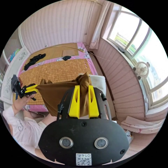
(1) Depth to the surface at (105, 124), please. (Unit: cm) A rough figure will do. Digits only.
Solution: 4
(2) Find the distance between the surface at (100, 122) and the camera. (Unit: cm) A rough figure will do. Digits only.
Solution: 4
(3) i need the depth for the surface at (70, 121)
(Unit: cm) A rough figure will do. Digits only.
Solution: 5
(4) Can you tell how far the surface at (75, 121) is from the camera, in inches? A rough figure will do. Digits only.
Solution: 2
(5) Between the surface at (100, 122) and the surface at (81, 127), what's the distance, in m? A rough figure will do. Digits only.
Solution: 0.02
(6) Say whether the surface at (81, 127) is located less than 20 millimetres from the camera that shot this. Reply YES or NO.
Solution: NO
